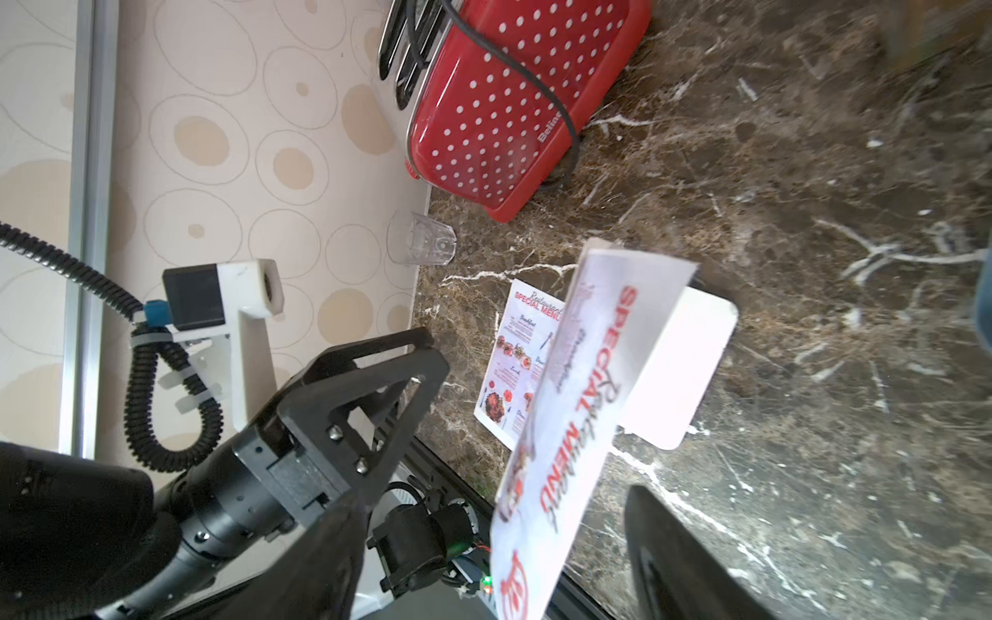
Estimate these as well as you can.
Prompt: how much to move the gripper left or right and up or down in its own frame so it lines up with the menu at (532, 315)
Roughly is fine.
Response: right 5 cm and down 13 cm

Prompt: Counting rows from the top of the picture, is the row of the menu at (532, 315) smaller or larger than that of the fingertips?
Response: smaller

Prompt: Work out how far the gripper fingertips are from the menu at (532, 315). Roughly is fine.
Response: ~38 cm

